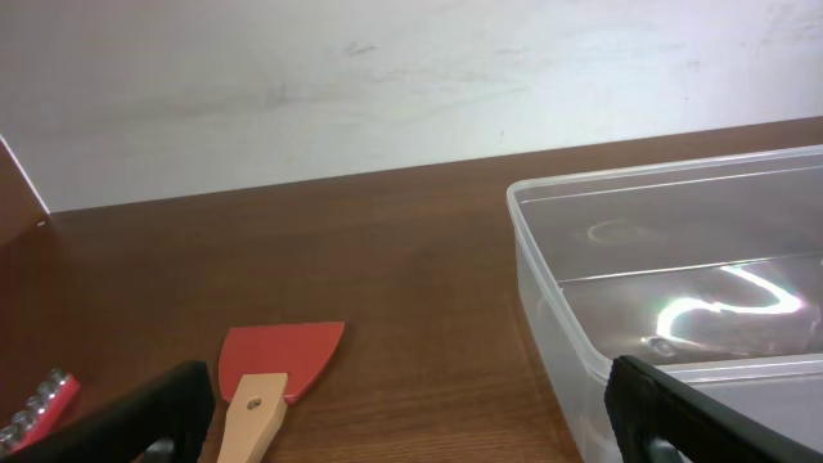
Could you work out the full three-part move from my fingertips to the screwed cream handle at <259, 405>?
102 millimetres left; 153 millimetres down; 127 millimetres forward
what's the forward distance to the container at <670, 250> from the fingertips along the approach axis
Approx. 239 millimetres
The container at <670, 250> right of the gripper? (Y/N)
Y
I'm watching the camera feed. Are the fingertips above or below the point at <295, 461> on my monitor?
Above
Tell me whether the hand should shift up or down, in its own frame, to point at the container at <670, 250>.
Down
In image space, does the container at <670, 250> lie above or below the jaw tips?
Above
